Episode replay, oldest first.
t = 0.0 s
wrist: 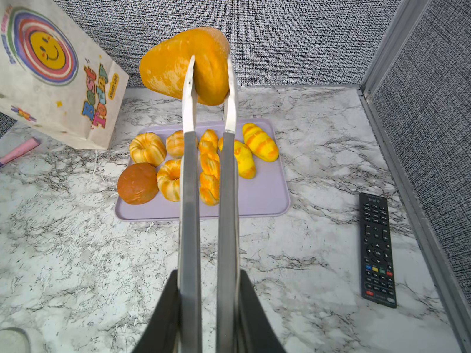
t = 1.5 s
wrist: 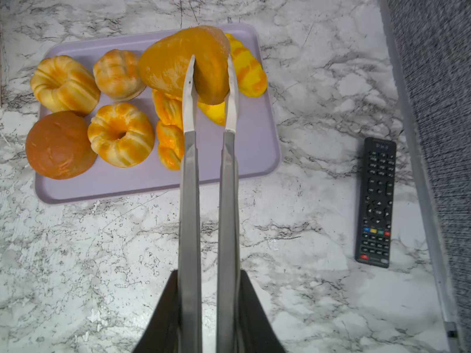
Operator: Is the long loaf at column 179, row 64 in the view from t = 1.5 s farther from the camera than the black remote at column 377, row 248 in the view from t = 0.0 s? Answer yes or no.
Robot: no
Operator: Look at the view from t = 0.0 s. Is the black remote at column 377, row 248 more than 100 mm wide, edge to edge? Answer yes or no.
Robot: no
